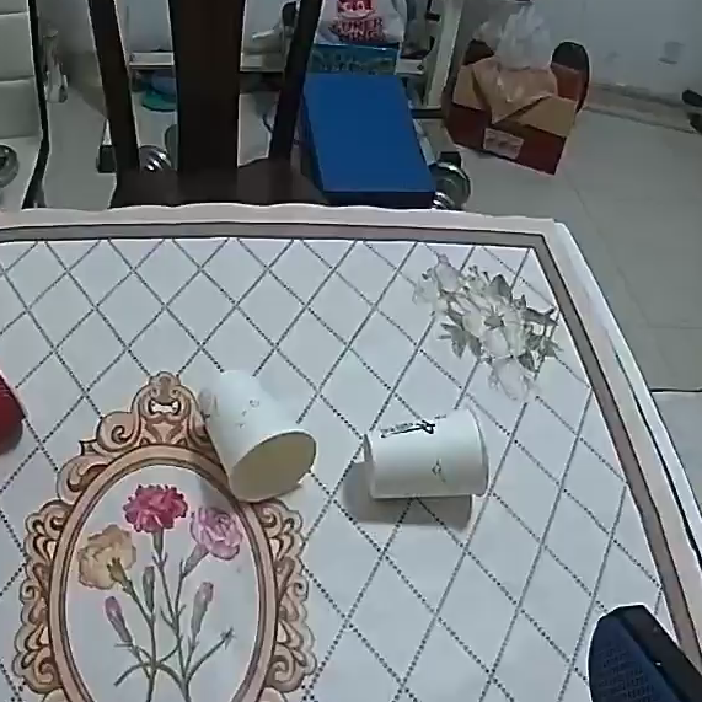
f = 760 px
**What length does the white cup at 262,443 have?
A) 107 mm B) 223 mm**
A

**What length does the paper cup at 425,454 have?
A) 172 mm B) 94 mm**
B

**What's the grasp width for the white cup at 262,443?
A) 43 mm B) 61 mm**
B

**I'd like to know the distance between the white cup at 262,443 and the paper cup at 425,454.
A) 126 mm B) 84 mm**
A

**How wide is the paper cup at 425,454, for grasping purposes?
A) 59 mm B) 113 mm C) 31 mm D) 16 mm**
A

